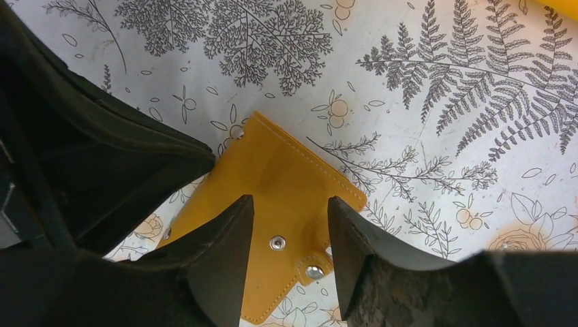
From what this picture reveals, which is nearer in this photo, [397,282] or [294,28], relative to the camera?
[397,282]

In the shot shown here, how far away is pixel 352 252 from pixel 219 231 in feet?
0.139

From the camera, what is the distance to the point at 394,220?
18.5cm

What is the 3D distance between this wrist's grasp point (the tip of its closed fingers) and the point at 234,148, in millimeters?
45

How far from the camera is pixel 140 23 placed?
160mm

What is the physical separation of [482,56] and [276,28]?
0.392 ft

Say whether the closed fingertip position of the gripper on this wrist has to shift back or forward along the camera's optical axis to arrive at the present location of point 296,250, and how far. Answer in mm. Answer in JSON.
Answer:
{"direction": "forward", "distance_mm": 19}

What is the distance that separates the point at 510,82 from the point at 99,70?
23.7 centimetres

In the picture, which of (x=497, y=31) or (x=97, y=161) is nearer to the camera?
(x=97, y=161)

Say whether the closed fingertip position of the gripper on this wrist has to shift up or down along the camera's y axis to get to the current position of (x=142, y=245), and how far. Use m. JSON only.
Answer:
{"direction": "down", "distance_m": 0.031}

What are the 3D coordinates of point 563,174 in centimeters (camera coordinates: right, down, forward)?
(17.0, 0.5, 18.3)

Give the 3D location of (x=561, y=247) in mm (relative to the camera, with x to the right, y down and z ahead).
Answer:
(177, 53, 192)

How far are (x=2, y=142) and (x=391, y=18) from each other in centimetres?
17.4

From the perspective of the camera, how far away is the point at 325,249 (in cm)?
16.9

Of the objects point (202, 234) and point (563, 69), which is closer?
point (202, 234)

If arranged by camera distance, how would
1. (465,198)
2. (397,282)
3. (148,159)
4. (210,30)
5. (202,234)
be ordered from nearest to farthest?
(397,282)
(202,234)
(148,159)
(210,30)
(465,198)

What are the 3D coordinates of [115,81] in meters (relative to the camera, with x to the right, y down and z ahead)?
(-0.099, -0.048, 0.165)

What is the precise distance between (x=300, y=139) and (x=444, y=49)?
9.8 cm

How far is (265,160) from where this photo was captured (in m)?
0.163

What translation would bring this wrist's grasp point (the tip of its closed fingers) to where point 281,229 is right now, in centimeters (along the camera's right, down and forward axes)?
(-0.5, 1.7, 1.8)

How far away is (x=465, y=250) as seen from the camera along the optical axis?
190 millimetres

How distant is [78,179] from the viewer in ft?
0.332

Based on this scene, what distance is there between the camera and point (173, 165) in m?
0.140

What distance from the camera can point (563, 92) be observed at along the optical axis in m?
0.174

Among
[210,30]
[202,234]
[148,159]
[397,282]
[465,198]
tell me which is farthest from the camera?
[465,198]

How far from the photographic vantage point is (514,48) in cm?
16.9

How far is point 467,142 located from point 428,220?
5.3 cm
